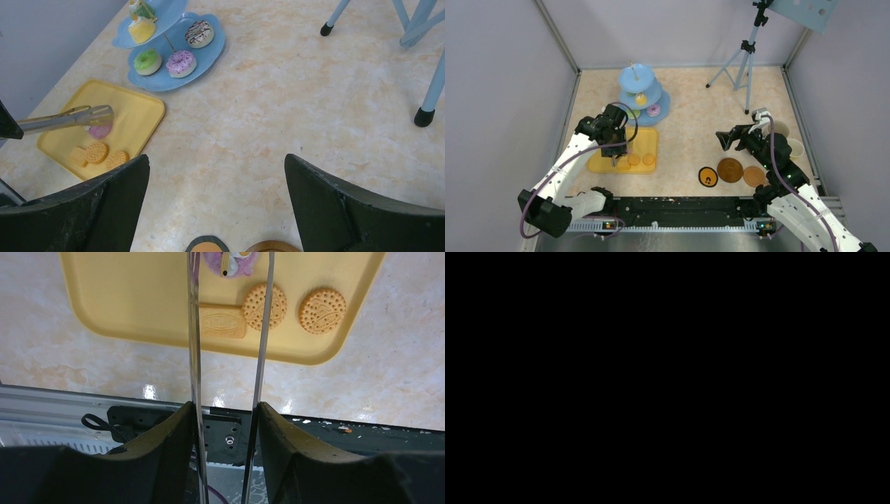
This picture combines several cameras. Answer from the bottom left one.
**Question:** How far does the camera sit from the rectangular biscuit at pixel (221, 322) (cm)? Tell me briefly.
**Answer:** The camera sees the rectangular biscuit at pixel (221, 322) at a depth of 25.2 centimeters.

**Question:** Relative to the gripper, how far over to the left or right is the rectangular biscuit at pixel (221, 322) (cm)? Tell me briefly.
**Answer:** Taken left-right from the claw, the rectangular biscuit at pixel (221, 322) is located 0.5 centimeters left.

